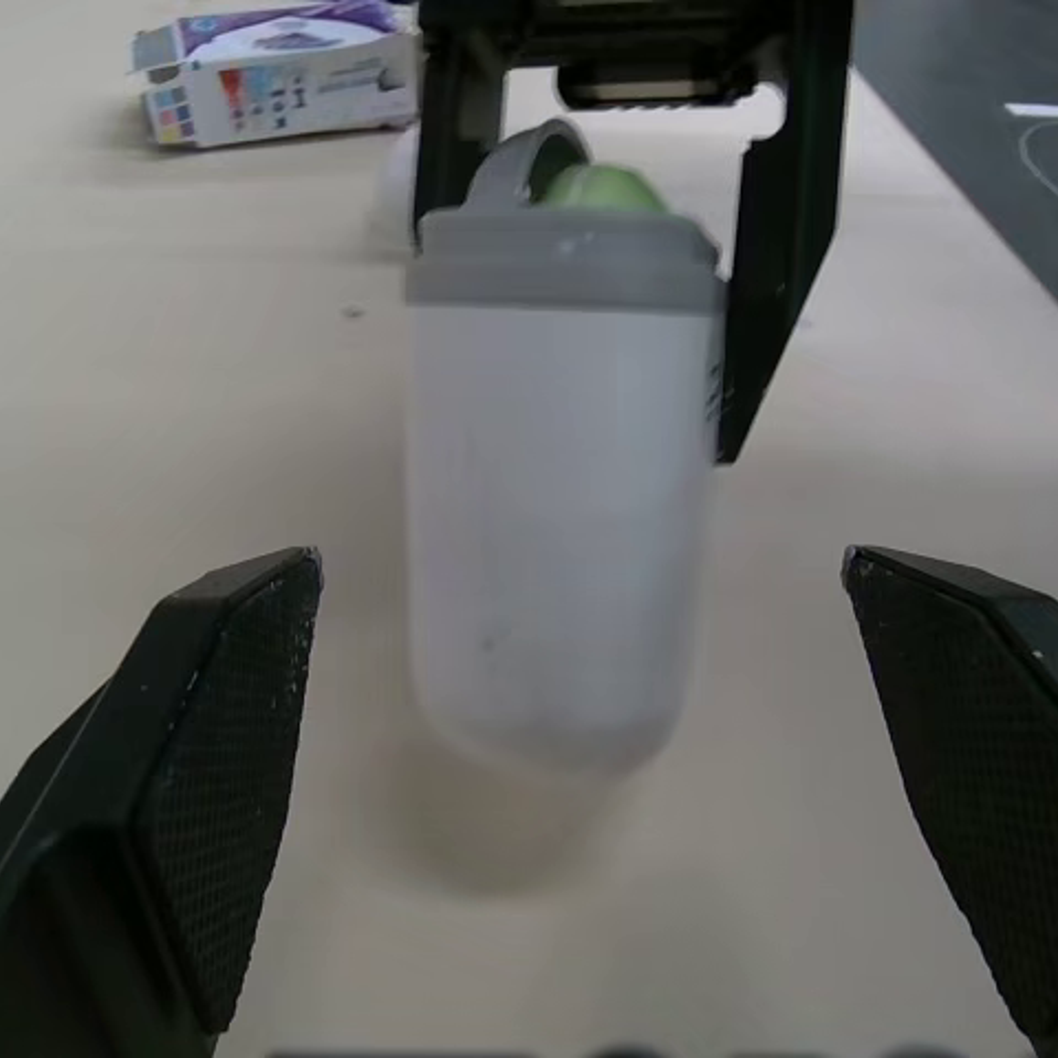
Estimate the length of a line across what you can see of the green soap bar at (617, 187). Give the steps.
Actual size ≈ 1.6 cm
Endpoints: (551, 183), (656, 190)
Size in pixels = √((656 - 551)² + (190 - 183)²) = 105 px
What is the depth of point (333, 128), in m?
0.369
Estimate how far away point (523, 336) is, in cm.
11.0
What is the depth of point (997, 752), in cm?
7.2
